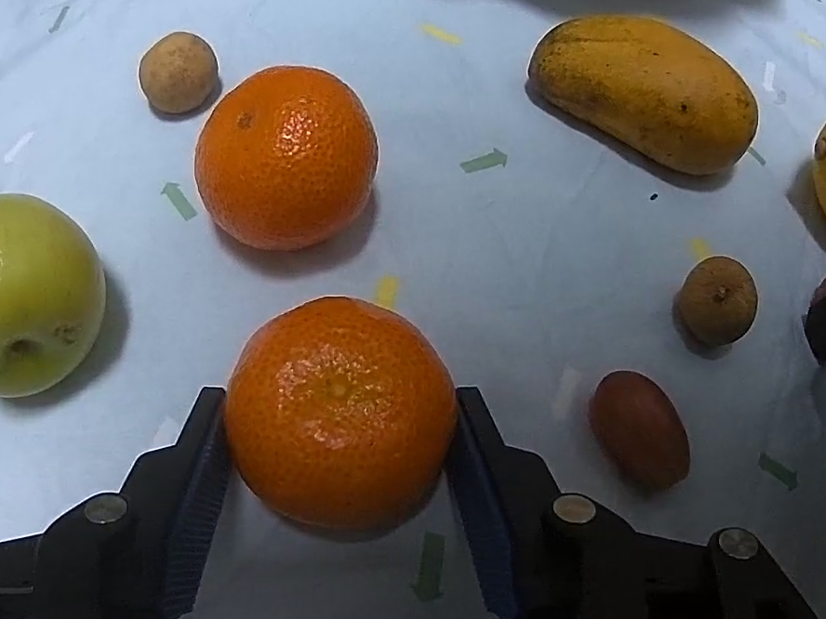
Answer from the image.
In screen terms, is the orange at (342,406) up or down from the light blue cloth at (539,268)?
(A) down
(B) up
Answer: A
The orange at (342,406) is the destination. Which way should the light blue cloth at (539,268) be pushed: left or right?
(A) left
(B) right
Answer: A
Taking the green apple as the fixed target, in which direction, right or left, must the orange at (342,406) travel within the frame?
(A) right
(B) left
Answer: B
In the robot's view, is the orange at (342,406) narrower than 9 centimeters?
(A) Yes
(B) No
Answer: A
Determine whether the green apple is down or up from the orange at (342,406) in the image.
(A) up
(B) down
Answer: A
